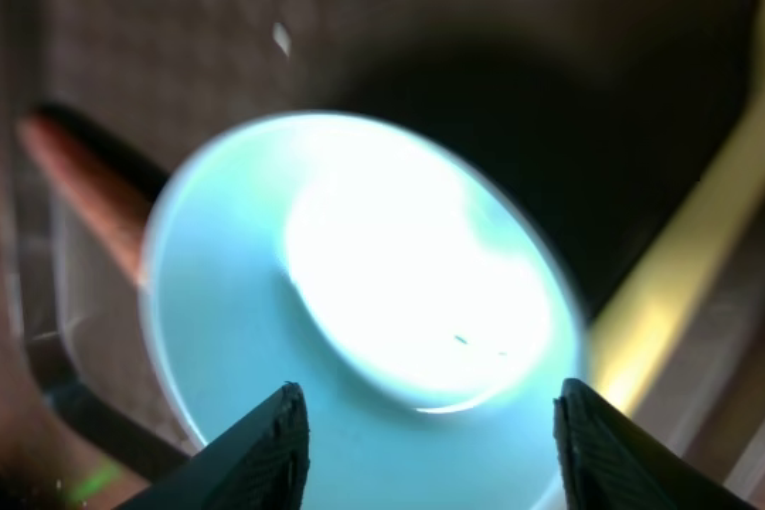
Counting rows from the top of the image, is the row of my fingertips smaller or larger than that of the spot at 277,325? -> larger
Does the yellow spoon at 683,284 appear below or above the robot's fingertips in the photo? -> above
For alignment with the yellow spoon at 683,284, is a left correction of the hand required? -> no
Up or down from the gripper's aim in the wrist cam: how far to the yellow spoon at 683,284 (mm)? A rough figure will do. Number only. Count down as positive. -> -13
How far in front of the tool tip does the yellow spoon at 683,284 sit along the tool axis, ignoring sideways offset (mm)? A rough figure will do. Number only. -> 36
